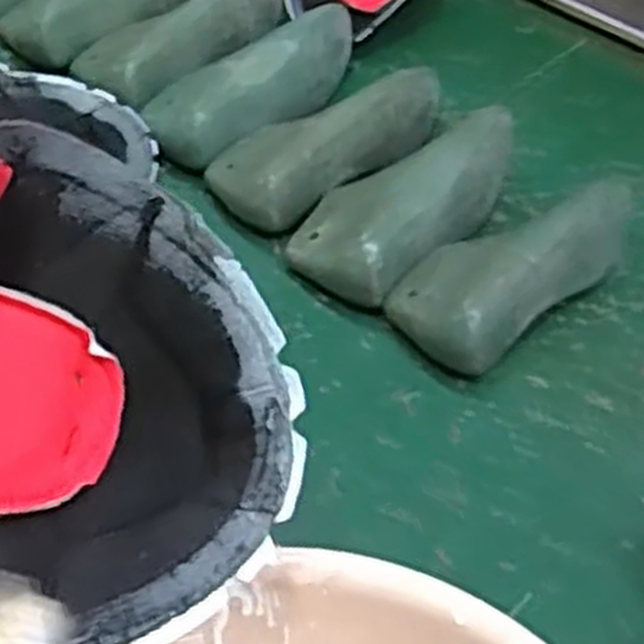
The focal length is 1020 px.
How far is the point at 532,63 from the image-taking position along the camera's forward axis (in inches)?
43.16

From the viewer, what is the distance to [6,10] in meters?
0.977

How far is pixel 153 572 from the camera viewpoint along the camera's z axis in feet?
1.278

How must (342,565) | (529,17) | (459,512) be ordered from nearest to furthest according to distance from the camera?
(342,565) < (459,512) < (529,17)

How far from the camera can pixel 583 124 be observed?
3.383 ft

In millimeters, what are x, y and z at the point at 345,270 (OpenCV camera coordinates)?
(18, -41, 807)

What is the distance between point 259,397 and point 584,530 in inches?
14.08

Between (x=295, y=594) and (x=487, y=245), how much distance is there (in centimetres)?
41.6

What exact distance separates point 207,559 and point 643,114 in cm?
80.9

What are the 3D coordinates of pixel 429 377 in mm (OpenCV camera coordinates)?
(79, 41, 783)

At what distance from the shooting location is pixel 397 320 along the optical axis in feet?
2.623

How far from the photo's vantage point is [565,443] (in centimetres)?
75.9

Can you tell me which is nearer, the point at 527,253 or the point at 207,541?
the point at 207,541

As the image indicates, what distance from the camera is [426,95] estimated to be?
0.945 meters

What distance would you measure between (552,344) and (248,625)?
1.368ft

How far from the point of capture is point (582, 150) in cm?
100.1

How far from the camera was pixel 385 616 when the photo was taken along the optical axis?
1.594 feet

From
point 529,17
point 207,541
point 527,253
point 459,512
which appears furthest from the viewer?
point 529,17

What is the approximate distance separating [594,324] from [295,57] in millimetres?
355

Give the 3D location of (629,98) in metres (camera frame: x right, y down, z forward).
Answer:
(0.313, -0.230, 1.073)

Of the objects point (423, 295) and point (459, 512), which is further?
point (423, 295)

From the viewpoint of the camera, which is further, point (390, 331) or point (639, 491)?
point (390, 331)

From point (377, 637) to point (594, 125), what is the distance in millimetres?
681
